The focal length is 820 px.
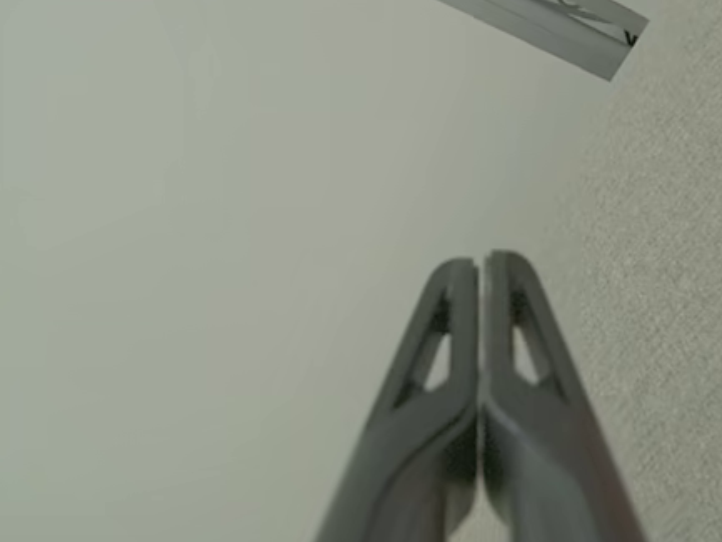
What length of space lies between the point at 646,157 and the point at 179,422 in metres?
0.706

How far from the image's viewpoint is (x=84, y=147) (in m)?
0.710

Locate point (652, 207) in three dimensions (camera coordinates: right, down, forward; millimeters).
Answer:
(110, -23, 300)

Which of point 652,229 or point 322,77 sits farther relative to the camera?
point 322,77

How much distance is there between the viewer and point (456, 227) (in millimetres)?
772

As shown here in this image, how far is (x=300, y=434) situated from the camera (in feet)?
3.094

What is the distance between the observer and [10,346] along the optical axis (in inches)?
33.30

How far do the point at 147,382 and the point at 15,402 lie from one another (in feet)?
0.429

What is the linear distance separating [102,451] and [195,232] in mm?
309

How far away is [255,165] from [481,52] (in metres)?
0.218

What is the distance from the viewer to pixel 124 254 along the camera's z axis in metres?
0.780

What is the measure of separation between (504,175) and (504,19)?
153 mm

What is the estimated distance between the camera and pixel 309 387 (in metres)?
0.899

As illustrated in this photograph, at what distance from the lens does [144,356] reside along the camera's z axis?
862 millimetres

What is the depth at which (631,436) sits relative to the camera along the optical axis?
26.5cm

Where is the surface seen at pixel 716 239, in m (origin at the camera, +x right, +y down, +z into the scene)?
(0.113, -0.009, 0.253)

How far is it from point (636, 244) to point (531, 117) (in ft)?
1.369

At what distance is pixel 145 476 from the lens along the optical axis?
3.195ft

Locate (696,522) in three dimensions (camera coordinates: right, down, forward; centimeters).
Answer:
(9.1, 6.9, 22.6)
